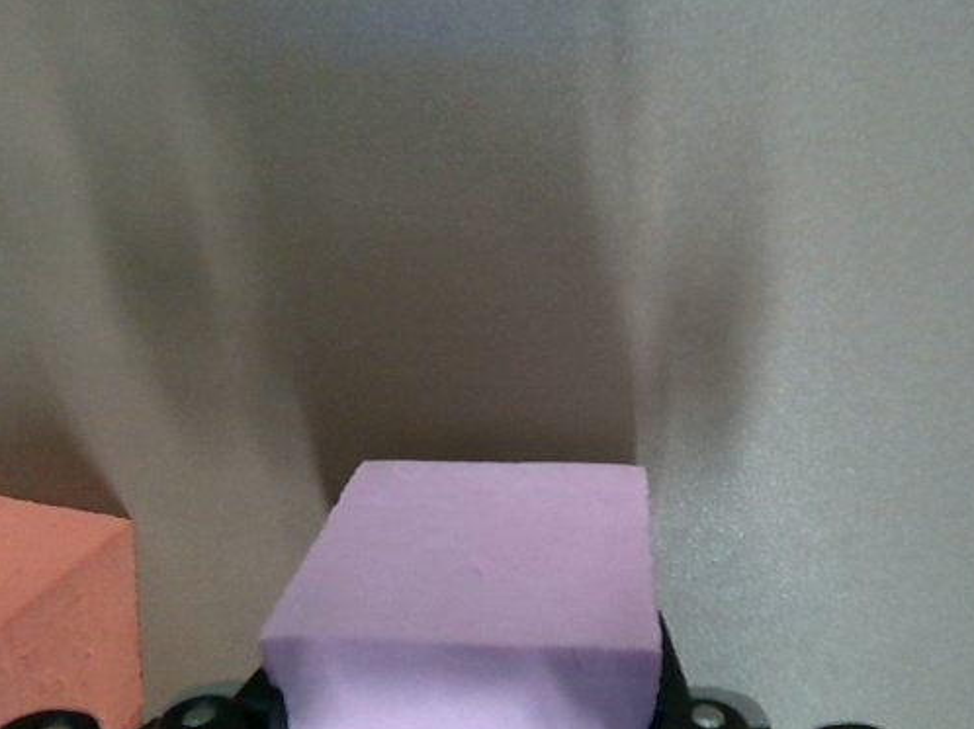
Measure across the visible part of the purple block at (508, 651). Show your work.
Physical size ≈ 6.2 cm
Edge pixels: (263, 651), (660, 651)
Apparent size = 660 - 263 = 397 px
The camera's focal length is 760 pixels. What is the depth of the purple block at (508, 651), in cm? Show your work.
Distance from the camera = focal length * physical size / apparent size = 760 * 6.2 / 397 = 11.9 cm
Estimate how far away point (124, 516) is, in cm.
19.4
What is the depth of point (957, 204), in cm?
15.1
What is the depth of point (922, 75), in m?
0.144
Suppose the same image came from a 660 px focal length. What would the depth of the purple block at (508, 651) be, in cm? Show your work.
Distance from the camera = focal length * physical size / apparent size = 660 * 6.2 / 397 = 10.3 cm
